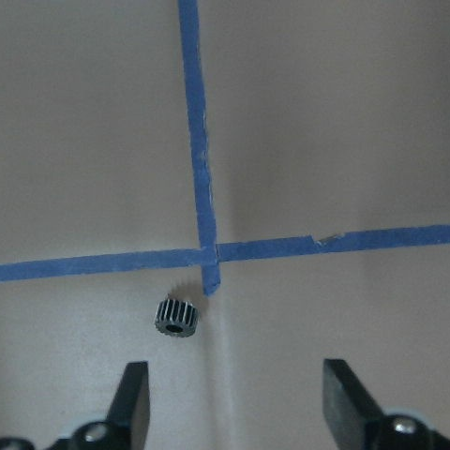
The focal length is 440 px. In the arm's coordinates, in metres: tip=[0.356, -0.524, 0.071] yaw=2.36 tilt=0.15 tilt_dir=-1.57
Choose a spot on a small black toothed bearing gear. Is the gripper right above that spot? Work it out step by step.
Small black toothed bearing gear: pixel (176, 318)
Spot straight below the gripper: (239, 331)
Offset right in the image ≈ -0.032 m
Offset up in the image ≈ 0.009 m
Image right, in the arm's axes = (cos(yaw), sin(yaw)) = (cos(2.36), sin(2.36)) = (-0.710, 0.704)
Image up, in the arm's axes = (-sin(yaw), cos(yaw)) = (-0.704, -0.710)
Move = offset right × image right + offset up × image up = -0.032 × (-0.710, 0.704) + 0.009 × (-0.704, -0.710) = (0.016, -0.029) m
New position = tip + move = (0.356, -0.524) + (0.016, -0.029) = (0.372, -0.553) m
Length of the move = √(0.016² + (-0.029)²) = 0.033 m
Lined up (within 0.02 m)? 0.033 ≥ 0.02, so no
